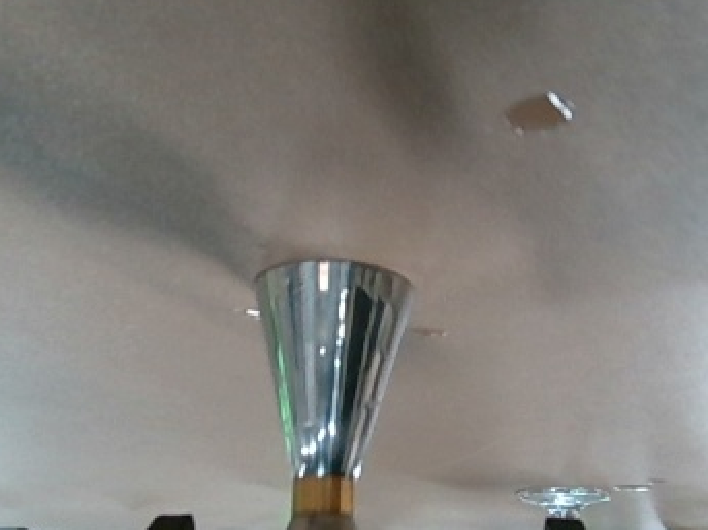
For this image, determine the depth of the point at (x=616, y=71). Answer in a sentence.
The depth of the point at (x=616, y=71) is 12 centimetres.
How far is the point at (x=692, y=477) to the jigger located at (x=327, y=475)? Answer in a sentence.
The segment joining the point at (x=692, y=477) and the jigger located at (x=327, y=475) has a length of 39 centimetres.
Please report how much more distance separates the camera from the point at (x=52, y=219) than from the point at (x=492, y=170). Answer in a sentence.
The difference in camera distance, the point at (x=52, y=219) minus the point at (x=492, y=170), is 3 centimetres.
